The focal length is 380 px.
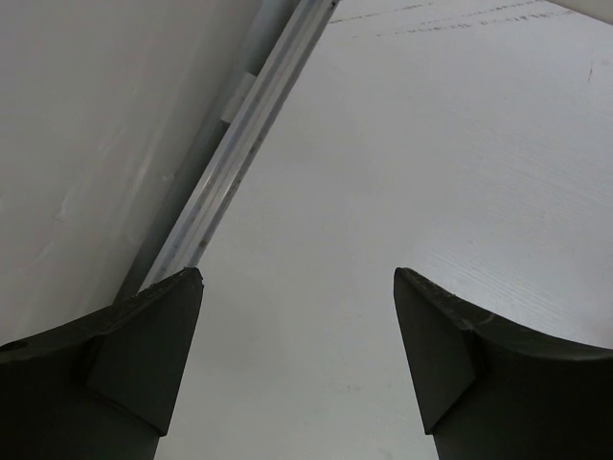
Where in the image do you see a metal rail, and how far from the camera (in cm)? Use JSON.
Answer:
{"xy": [239, 144], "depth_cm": 43.3}

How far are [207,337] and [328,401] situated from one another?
139mm

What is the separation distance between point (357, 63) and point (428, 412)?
0.41 meters

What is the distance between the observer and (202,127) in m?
0.46

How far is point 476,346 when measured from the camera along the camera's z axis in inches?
2.99

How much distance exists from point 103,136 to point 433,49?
360 mm

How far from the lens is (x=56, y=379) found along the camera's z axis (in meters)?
0.07

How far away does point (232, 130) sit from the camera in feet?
1.46

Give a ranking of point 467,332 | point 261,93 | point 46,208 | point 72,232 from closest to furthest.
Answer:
point 467,332 → point 46,208 → point 72,232 → point 261,93

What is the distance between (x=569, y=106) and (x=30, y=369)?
50.6 cm

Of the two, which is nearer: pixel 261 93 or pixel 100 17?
pixel 100 17

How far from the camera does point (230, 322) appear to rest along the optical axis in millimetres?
389

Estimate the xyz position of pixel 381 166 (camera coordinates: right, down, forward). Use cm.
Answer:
(7.9, -7.5, 40.8)

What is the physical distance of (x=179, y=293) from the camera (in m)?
0.13

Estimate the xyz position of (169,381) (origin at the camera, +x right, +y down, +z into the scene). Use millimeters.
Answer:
(-44, 46, 116)

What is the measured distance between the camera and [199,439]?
14.67 inches

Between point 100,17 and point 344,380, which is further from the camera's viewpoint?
point 344,380

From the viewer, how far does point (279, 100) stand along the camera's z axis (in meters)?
0.43
